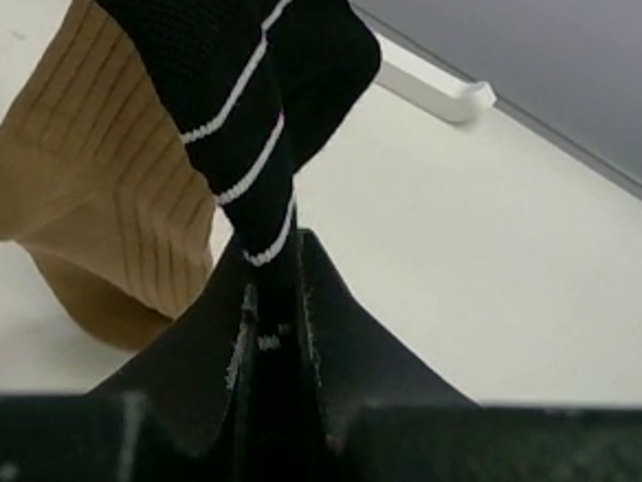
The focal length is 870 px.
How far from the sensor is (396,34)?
29.14 inches

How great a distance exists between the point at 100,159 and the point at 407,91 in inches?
14.68

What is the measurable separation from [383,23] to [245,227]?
0.662 meters

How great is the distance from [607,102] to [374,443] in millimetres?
707

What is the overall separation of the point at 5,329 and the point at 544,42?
50.5 cm

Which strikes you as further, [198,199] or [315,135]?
[198,199]

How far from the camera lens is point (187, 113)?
110 millimetres

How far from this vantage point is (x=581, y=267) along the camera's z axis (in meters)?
0.526

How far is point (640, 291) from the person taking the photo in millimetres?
529

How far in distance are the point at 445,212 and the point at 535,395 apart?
0.129 m

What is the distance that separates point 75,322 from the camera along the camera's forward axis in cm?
37.5

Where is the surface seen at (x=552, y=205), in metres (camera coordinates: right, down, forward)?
(0.150, -0.024, 0.564)

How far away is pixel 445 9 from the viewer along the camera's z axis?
738mm

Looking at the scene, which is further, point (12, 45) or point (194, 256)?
point (12, 45)

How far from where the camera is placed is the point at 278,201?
12.0 centimetres

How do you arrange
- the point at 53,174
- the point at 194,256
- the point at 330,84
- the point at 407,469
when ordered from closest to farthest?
the point at 407,469
the point at 330,84
the point at 53,174
the point at 194,256

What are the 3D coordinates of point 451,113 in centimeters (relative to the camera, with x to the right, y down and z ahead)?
(9.0, -8.8, 59.3)

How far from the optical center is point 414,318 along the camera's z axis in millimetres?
448

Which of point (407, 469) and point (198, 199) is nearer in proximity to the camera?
point (407, 469)

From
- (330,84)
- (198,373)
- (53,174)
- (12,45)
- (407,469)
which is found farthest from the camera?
(12,45)

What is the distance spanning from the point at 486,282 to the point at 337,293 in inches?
15.14

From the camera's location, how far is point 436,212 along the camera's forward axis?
520mm

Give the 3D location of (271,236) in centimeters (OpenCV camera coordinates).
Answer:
(-0.7, -0.1, 11.9)
